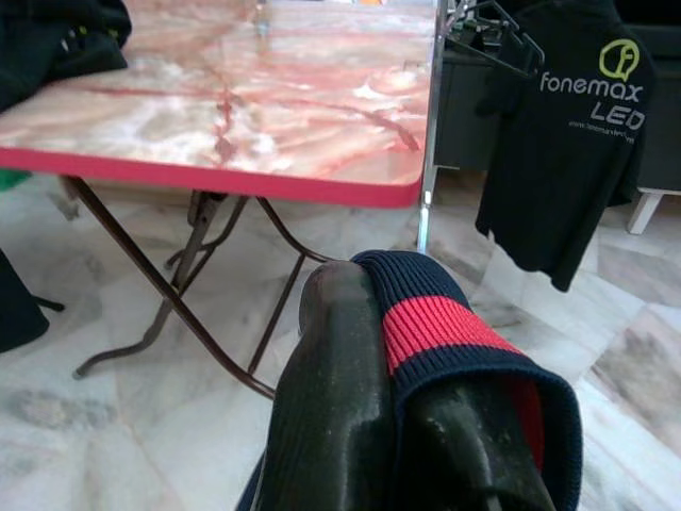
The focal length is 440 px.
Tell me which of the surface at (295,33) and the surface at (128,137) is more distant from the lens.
surface at (295,33)
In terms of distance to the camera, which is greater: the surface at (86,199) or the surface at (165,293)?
surface at (165,293)
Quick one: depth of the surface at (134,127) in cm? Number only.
33.9
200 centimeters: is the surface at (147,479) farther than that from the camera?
no
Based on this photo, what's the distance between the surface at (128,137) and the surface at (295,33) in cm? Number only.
40.6
